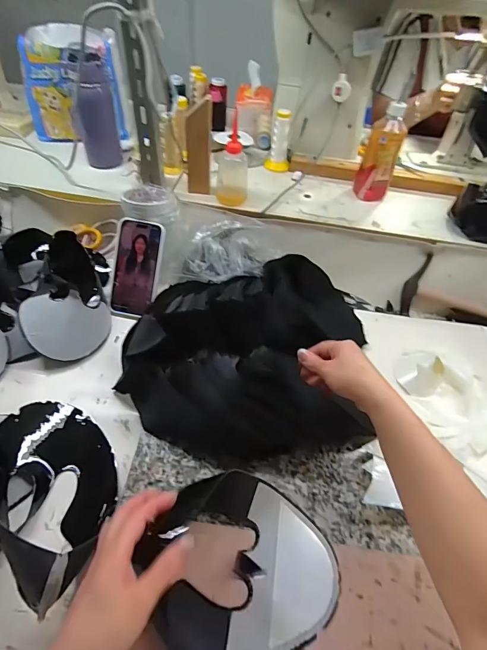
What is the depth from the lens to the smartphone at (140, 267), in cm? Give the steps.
Opposite edges: (143, 220), (129, 316)
Real size across the view ≈ 17.1 cm
Size in pixels = √((143 - 129)² + (316 - 220)²) = 97 px
Focal length ≈ 370 px
Distance = focal length · real size / size in pixels = 370 · 17.1 / 97 = 65.2 cm
